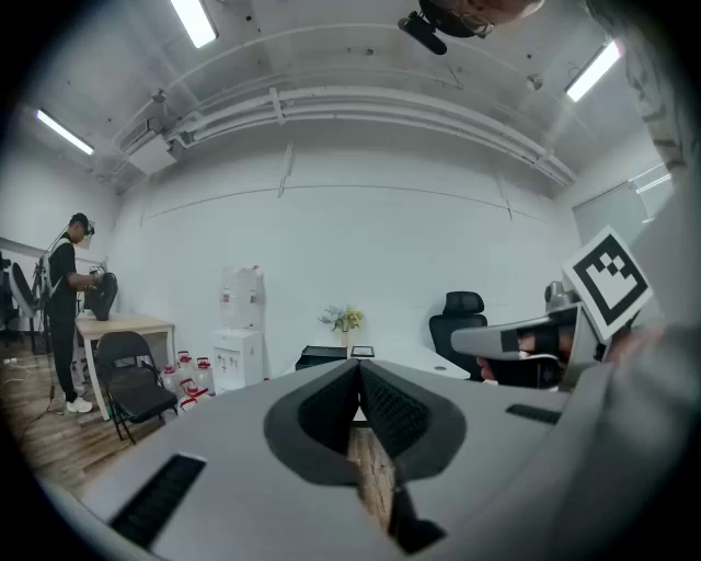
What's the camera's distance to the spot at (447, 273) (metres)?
1.309m or so.
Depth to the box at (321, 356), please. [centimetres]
About 80.9cm.
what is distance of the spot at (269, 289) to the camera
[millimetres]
About 1295mm from the camera.
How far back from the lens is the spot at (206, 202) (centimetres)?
141.0cm from the camera.
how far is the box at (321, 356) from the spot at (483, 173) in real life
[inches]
~96.8in
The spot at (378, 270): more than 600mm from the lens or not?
Yes
